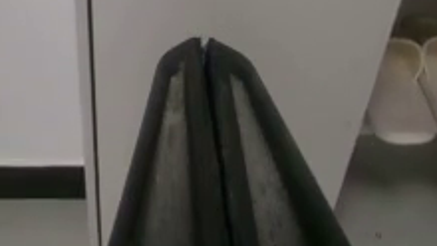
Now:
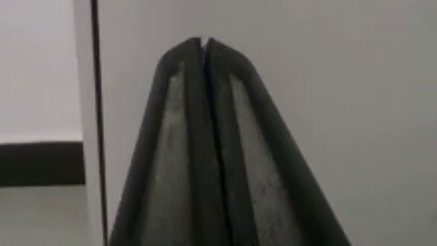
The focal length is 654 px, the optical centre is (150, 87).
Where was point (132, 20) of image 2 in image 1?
[123, 120]
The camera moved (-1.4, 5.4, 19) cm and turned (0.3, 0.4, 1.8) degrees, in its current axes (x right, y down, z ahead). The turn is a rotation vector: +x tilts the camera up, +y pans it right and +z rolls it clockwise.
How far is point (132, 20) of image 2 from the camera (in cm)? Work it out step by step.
Match in image 1: (123, 120)
Lens distortion: small
Corrected for the turn = (123, 120) rotated by (-0.3, -0.4, -1.8) degrees = (120, 124)
Disparity in y = 124 − 20 = 104 px
Pixels from centre = 124 − 87 = 37 px
Depth = (focal length × move down − pixels from centre × move ahead) ÷ disparity = (654 × 5.4 − 37 × 19) ÷ 104 = (3531.6 − 703) ÷ 104 = 2828.6 ÷ 104 = 27.2 cm
